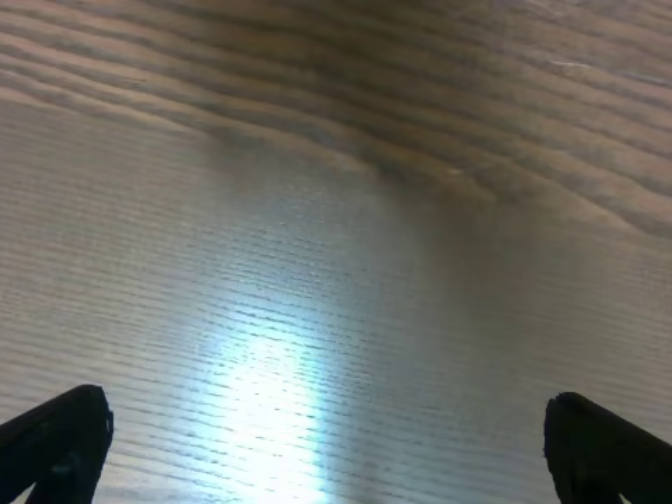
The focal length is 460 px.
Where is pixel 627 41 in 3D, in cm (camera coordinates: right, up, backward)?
(13.9, 10.0, -21.7)

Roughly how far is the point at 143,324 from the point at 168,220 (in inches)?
2.13

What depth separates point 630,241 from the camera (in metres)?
0.232

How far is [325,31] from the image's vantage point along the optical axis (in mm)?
208

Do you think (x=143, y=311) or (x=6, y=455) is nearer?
(x=6, y=455)

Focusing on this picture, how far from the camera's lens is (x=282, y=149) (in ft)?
0.707

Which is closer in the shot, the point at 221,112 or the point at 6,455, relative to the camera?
the point at 6,455

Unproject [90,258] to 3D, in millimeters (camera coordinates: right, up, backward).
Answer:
(-120, -3, -218)

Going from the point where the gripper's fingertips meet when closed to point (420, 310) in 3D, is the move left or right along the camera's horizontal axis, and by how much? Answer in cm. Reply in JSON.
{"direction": "right", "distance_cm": 4.6}

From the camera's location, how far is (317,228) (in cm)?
22.2

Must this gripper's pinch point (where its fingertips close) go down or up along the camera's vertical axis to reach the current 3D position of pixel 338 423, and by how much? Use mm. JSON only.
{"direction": "down", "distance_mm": 56}

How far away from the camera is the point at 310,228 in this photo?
222 mm

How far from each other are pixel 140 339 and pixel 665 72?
289 mm

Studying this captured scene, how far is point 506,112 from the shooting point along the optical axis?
0.219 metres

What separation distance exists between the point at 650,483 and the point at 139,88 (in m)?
0.225

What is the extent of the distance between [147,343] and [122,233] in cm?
5.7

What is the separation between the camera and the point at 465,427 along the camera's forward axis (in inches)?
9.57

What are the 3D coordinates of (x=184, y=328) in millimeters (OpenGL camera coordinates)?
(-76, -38, -226)

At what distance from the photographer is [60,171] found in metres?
0.211

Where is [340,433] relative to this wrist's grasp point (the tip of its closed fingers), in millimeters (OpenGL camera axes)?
(5, -62, -144)

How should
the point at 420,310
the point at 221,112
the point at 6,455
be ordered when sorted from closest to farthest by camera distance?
the point at 6,455
the point at 221,112
the point at 420,310

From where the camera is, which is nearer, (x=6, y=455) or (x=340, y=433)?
(x=6, y=455)

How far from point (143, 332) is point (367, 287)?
0.114m

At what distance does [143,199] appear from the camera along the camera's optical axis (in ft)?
0.706

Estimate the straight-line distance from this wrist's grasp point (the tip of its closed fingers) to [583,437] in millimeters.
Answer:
49

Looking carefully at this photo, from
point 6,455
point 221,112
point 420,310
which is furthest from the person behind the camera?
point 420,310

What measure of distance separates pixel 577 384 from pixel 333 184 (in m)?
0.168
